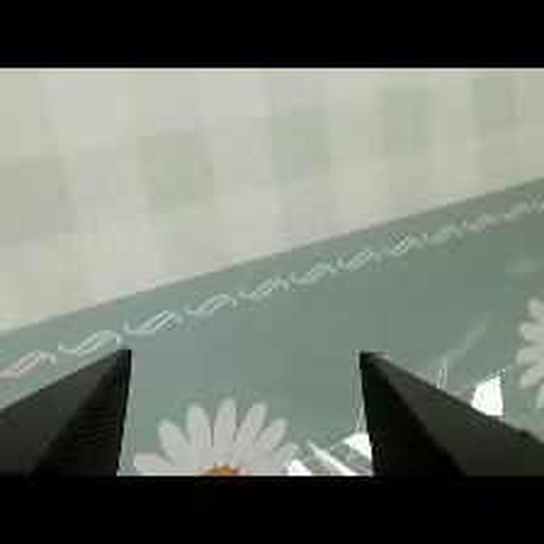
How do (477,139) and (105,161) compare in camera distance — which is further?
(477,139)

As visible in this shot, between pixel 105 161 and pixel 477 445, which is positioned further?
pixel 105 161

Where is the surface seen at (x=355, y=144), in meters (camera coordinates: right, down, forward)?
(0.063, -0.085, 0.362)

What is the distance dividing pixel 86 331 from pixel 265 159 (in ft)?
0.457

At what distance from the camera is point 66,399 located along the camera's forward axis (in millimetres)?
92

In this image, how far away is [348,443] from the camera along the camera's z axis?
388 mm

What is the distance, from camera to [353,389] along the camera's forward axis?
384 mm

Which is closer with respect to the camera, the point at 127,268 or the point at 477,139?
the point at 127,268

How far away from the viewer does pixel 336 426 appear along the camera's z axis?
15.04 inches

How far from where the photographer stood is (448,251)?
0.406 meters

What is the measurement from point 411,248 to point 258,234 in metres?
0.115

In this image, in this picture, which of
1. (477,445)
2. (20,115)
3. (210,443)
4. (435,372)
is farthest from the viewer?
(435,372)

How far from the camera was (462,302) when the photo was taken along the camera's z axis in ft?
1.368

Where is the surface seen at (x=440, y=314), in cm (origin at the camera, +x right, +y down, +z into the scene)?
(13.1, 2.3, 40.9)

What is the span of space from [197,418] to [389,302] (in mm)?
148

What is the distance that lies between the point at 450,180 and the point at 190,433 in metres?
0.240

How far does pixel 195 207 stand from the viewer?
0.323m

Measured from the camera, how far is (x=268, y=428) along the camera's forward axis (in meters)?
0.361

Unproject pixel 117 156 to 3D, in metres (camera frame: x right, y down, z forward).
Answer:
(-0.070, -0.065, 0.302)

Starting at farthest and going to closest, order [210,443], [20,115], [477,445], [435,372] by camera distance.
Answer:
[435,372]
[210,443]
[20,115]
[477,445]

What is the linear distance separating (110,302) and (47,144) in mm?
86

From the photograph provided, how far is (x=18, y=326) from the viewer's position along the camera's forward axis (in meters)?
0.293

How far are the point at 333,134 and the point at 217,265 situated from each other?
108mm
